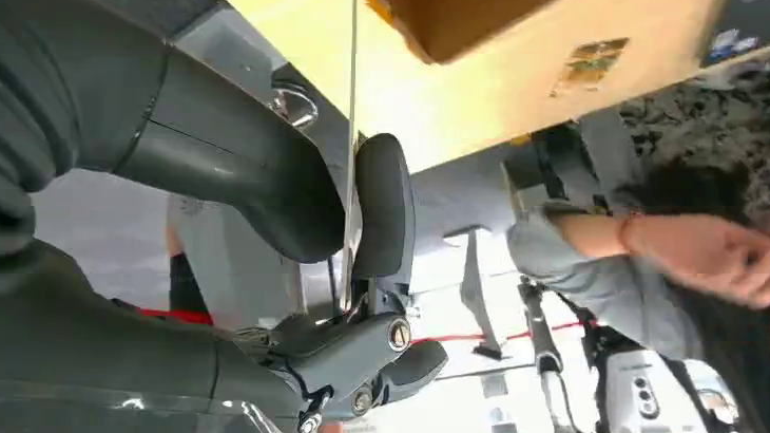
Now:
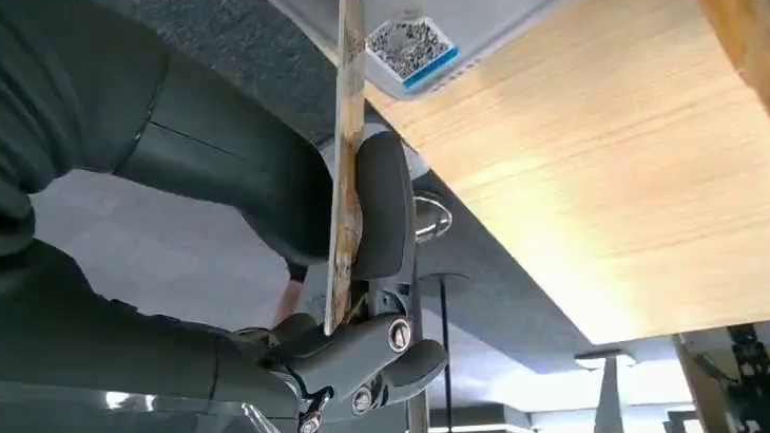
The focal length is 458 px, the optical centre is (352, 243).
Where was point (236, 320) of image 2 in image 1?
[116, 237]
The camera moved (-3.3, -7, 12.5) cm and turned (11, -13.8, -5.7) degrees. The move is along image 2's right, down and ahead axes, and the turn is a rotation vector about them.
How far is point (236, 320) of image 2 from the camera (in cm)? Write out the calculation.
Match in image 1: (116, 237)
Lens distortion: small
With the camera's turn undone = (116, 237) rotated by (-11, 13.8, 5.7) degrees = (238, 306)
Disparity in y = 306 - 320 = -14 px
Pixels from centre = 306 - 243 = 63 px
Depth = (focal length * move down - pixels from centre * move ahead) / disparity = (458 * (-7) - 63 * 12.5) / (-14) = (-3206 - 787.5) / (-14) = -3993.5 / (-14) = 285.2 cm
